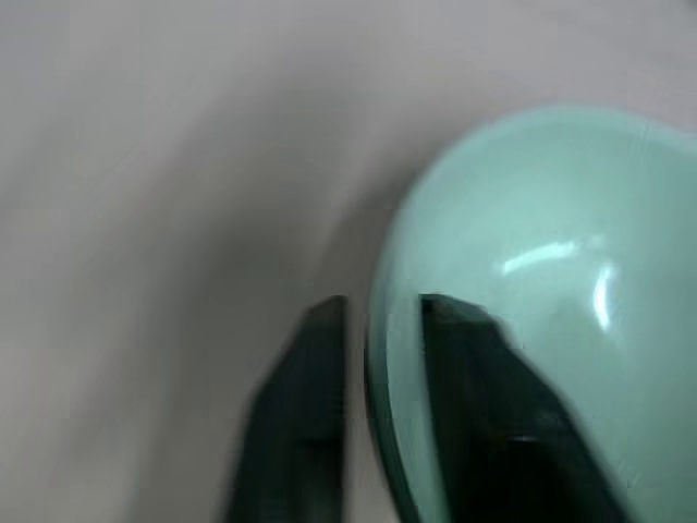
(1) Find a green bowl and give the pixel.
Solution: x=545, y=283
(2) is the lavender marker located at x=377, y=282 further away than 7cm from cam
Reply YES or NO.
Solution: I can't see the lavender marker here.
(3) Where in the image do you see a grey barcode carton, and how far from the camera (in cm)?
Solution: No grey barcode carton in view, so I can't say.
(4) Tell which is farther away: the spot at pixel x=428, y=312 or the spot at pixel x=145, y=228.
Solution: Seen from the camera, of the spot at pixel x=428, y=312 and the spot at pixel x=145, y=228 the further one is the spot at pixel x=145, y=228.
(5) please estimate depth for the spot at pixel x=90, y=303
Solution: Seen from the camera, the spot at pixel x=90, y=303 lies at a depth of 12.5cm.
